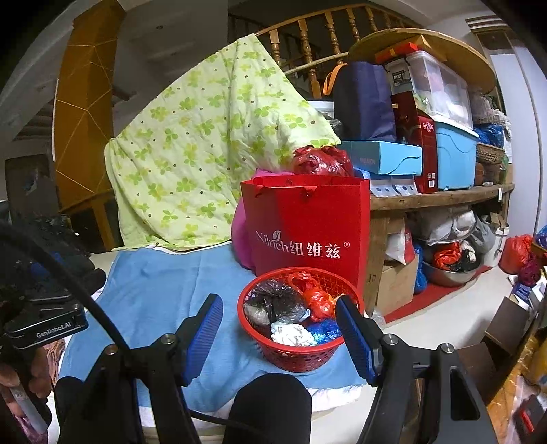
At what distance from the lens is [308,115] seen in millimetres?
790

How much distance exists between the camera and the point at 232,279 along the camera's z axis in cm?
72.6

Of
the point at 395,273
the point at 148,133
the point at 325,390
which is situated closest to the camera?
the point at 325,390

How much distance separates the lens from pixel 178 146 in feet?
3.71

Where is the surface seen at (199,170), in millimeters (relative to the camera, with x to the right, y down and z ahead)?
(-483, -435, 1199)

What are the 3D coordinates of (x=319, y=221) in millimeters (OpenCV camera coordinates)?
(92, -41, 449)

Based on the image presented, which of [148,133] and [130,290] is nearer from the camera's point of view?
[130,290]

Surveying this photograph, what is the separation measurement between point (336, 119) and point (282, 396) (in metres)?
0.96

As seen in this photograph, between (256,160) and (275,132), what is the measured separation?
0.20 m

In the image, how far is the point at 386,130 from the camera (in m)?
0.66

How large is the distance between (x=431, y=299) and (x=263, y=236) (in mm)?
1104

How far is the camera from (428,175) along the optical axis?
644 millimetres

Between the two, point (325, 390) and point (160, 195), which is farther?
point (160, 195)

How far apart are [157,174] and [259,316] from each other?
1.21 meters

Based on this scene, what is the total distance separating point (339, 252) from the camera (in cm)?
46.6

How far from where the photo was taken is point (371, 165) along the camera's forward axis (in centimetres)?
62.2

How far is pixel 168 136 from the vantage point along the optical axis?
109.9 centimetres
